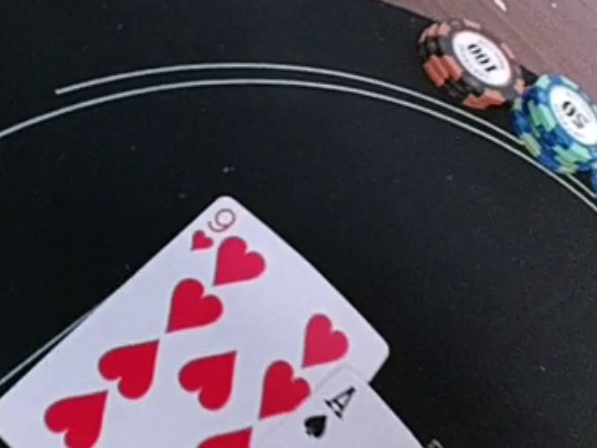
Distance (the spot at column 27, row 259, the spot at column 276, row 375) (centimetres) ... 6.6
greater camera distance (the spot at column 324, row 420, the spot at column 434, row 218) ... spot at column 434, row 218
the spot at column 276, row 375 camera distance (centimetres) ... 14.6
the spot at column 320, row 357 camera distance (centimetres) ... 15.3
depth of the spot at column 513, row 189 (centimetres) ... 21.0
the spot at column 27, row 259 depth from viewpoint (centimetres) ... 13.6
3D distance between the spot at column 297, row 47 and the spot at column 513, row 189 (centimetres) ... 9.0
the spot at column 297, row 47 depth from viewpoint (centimetres) ... 20.1
